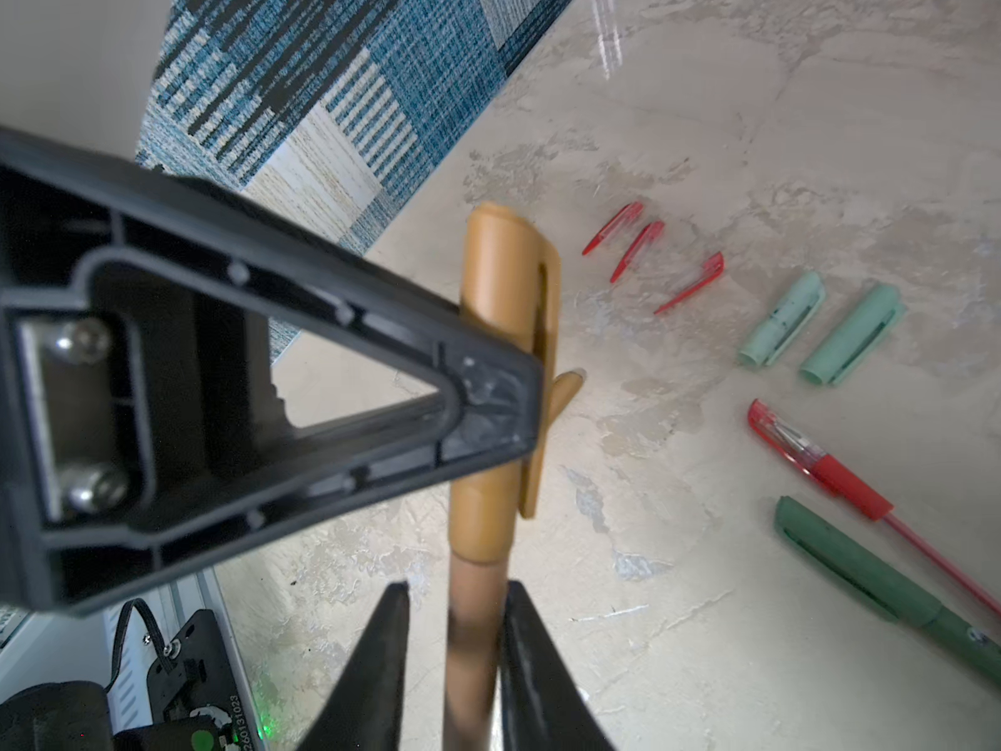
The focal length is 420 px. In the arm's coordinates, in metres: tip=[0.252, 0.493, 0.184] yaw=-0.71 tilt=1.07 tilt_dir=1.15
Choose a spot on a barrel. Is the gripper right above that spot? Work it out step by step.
Barrel: at (473, 624)
Where the gripper would land: (448, 612)
Error right in the image ≈ 0.008 m
Error up in the image ≈ -0.003 m
Image right, in the arm's axes = (cos(yaw), sin(yaw)) = (cos(-0.71), sin(-0.71)) = (0.758, -0.652)
Image up, in the arm's axes = (-sin(yaw), cos(yaw)) = (0.652, 0.758)
Move = error right · image right + error up · image up = 0.008 · (0.758, -0.652) + (-0.003) · (0.652, 0.758) = (0.004, -0.007) m
Goal = tip + move = (0.252, 0.493) + (0.004, -0.007) = (0.256, 0.486) m
Distance to move = √(0.004² + (-0.007)²) = 0.008 m
Lined up (within 0.02 m)? 0.008 < 0.02, so yes
